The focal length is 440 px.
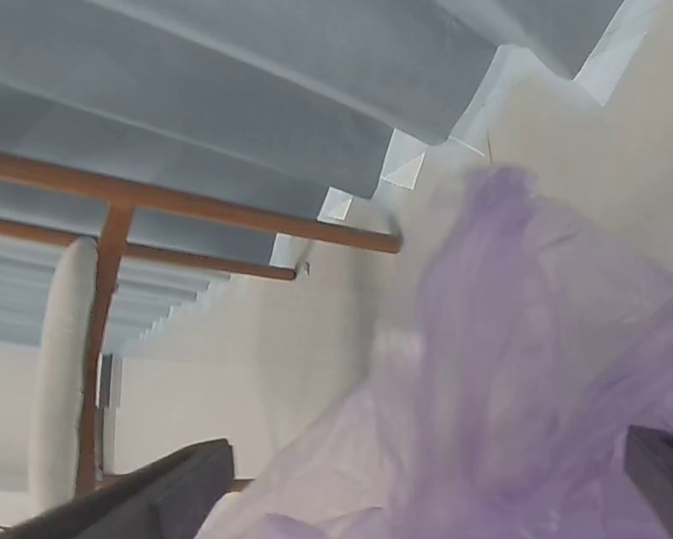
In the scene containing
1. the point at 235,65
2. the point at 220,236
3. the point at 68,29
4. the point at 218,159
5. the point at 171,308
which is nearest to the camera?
the point at 68,29

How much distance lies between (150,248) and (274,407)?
1.315 ft

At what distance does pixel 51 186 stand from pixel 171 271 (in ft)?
2.565

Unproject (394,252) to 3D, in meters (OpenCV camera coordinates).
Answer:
(0.085, -0.025, 0.654)

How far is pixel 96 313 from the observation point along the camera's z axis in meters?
0.494

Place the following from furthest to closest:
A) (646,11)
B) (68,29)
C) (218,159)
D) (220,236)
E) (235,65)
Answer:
(220,236), (218,159), (235,65), (68,29), (646,11)

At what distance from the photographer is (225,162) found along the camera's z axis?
0.686m

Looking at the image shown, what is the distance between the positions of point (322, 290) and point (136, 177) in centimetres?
37.1

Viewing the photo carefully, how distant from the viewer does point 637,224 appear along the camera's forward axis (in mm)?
354

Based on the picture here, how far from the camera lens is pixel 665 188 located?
1.088 ft

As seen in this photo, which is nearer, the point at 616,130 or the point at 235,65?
the point at 616,130

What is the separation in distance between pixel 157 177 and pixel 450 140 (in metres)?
0.447

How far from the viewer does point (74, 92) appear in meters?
0.467

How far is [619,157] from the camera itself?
1.227ft

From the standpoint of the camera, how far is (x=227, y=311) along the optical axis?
123.6 cm

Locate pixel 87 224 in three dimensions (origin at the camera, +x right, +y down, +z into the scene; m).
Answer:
(-0.421, -0.069, 0.720)

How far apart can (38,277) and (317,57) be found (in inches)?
45.25

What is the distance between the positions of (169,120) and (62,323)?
0.266m

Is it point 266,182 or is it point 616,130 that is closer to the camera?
point 616,130

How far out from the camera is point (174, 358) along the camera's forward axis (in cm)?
164.9

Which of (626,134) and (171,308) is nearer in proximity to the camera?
(626,134)

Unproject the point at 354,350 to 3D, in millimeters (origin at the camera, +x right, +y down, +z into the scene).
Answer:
(26, 129, 719)

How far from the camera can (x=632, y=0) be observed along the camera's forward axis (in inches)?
13.36
